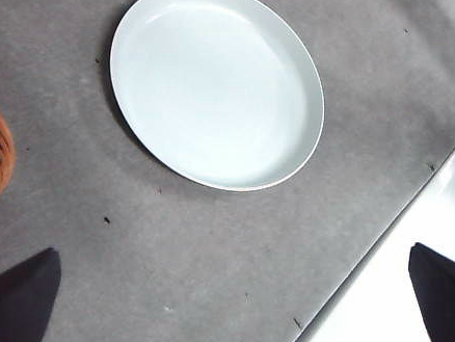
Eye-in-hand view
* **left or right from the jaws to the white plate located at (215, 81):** left
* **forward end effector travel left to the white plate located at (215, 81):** 11 in
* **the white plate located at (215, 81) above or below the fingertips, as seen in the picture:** above
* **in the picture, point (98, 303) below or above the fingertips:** below
